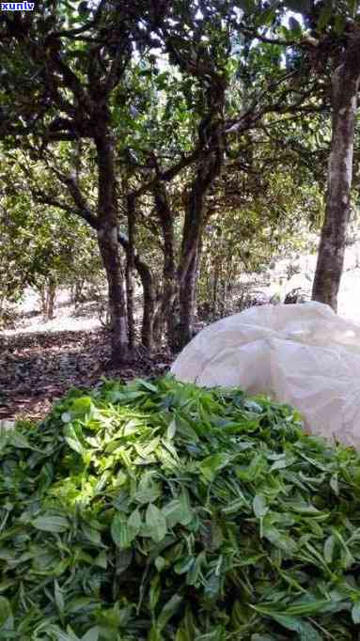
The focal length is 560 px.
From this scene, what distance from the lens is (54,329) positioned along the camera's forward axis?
35.4 ft

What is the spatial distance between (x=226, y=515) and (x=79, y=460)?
373 mm

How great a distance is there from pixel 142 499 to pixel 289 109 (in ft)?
13.7

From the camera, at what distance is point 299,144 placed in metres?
5.32

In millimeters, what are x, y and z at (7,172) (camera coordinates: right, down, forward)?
(-1947, -1676, 6301)

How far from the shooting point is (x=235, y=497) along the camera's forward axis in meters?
1.24

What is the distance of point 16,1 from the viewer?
9.38ft

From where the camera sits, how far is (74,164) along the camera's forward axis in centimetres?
493

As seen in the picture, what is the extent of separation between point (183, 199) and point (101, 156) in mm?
2170

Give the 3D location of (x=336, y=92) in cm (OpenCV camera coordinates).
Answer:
(84, -123, 301)

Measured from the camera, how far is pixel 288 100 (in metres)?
4.85

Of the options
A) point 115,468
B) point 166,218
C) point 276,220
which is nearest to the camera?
point 115,468

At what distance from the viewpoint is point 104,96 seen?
3773 millimetres

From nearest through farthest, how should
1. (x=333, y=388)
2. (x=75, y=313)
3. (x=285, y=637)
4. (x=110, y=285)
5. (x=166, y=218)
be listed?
1. (x=285, y=637)
2. (x=333, y=388)
3. (x=110, y=285)
4. (x=166, y=218)
5. (x=75, y=313)

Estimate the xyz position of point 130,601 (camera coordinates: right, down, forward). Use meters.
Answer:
(-0.10, 0.55, 1.10)

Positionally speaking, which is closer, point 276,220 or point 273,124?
point 273,124

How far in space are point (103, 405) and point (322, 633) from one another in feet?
2.52

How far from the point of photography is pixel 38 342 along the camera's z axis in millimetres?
7703

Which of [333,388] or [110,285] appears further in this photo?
[110,285]

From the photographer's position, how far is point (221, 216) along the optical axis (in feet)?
26.0

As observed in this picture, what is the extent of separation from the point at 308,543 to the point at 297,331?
1181 mm

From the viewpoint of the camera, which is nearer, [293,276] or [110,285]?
[110,285]

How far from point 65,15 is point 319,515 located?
12.3 feet
